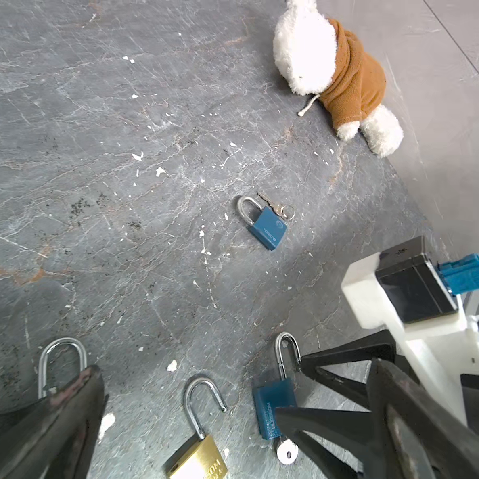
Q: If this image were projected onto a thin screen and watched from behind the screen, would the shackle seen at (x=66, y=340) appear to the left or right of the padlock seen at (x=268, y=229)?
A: right
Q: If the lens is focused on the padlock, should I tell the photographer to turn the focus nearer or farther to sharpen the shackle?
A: nearer
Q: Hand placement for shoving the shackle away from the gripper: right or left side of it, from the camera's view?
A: right
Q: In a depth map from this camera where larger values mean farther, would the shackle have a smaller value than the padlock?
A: yes
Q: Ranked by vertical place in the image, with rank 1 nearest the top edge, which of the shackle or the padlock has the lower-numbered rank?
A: the padlock
